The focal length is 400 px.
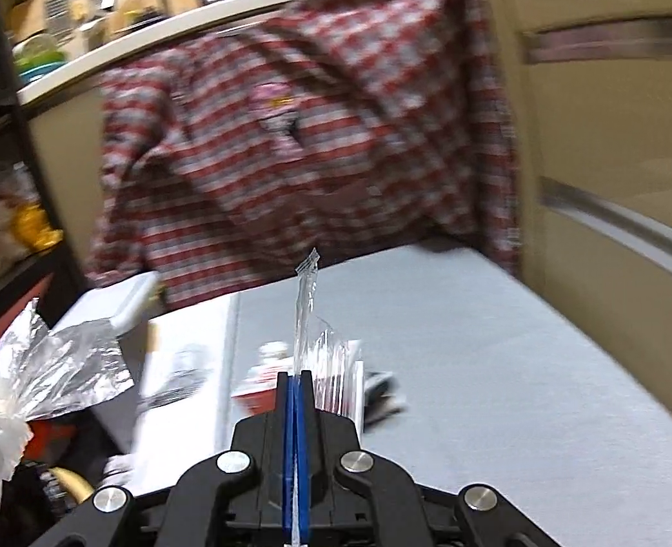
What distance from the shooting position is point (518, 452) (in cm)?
26.8

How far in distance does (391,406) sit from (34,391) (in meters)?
0.282

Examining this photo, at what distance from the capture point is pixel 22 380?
15.1cm

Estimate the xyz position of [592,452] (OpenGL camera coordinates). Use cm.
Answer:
(20.7, -13.5, -24.1)

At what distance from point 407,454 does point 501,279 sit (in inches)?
11.87

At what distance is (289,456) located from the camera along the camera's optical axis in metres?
0.084

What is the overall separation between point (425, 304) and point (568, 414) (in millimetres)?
246

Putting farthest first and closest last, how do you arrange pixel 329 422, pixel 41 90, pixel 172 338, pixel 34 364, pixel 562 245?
pixel 41 90 > pixel 172 338 > pixel 562 245 > pixel 34 364 > pixel 329 422

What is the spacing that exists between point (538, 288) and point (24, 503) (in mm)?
695

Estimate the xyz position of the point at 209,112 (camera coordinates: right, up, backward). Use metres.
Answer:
(-0.235, 0.310, -0.688)

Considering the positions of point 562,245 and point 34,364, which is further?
point 562,245

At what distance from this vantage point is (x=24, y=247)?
65.8 cm

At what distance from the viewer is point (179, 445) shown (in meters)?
0.343

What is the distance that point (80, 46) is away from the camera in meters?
1.015

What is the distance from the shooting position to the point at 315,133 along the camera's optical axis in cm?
63.2

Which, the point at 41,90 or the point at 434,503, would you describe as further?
the point at 41,90

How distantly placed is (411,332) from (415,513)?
39.7cm

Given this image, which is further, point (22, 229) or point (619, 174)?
point (22, 229)

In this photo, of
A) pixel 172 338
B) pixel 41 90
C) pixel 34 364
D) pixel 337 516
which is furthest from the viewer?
pixel 41 90

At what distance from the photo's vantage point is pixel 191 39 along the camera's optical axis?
0.647m

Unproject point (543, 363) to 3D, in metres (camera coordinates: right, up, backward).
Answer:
(0.209, -0.086, -0.349)

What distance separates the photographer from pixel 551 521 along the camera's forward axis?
204mm

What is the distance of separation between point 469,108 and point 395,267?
10.61 inches
